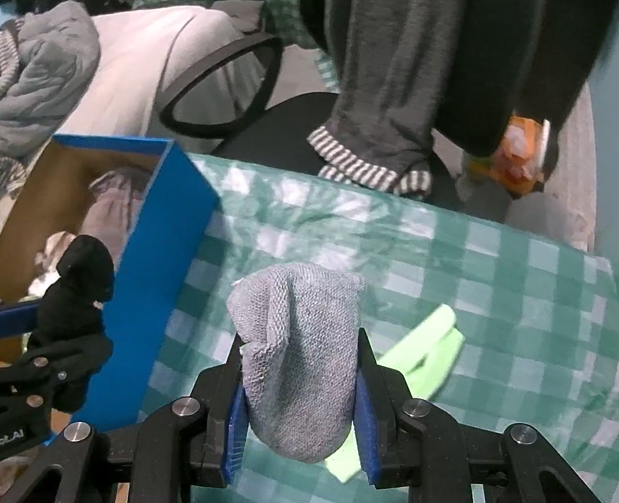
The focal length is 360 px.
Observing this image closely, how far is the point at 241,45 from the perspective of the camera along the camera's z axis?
24.80 inches

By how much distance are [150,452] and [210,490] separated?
1.013 feet

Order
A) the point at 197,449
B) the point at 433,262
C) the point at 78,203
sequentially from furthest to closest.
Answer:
the point at 78,203, the point at 433,262, the point at 197,449

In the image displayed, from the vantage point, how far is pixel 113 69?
991 mm

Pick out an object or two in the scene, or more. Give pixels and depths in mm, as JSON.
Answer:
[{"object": "black office chair", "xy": [491, 45], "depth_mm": 374}, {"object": "lime-green folded strip", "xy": [426, 345], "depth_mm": 300}, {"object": "light grey sock", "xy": [298, 356], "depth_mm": 95}, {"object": "dark grey garment", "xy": [385, 45], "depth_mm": 512}]

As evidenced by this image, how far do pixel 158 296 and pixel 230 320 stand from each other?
76 millimetres

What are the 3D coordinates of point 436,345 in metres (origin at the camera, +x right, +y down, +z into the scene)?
(0.111, 0.082, 0.298)

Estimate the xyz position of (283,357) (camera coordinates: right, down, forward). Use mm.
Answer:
(-7, 28, 95)

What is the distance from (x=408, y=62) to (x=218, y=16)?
92.8 centimetres

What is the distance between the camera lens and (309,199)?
15.19 inches

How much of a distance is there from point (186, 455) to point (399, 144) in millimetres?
619

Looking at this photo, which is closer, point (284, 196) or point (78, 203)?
point (284, 196)

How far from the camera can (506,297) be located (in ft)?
1.025

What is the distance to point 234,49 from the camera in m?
0.626

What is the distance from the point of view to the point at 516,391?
278mm

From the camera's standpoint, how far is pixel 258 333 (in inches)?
3.76

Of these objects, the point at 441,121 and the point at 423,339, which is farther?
the point at 441,121

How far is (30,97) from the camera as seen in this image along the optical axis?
0.822 m
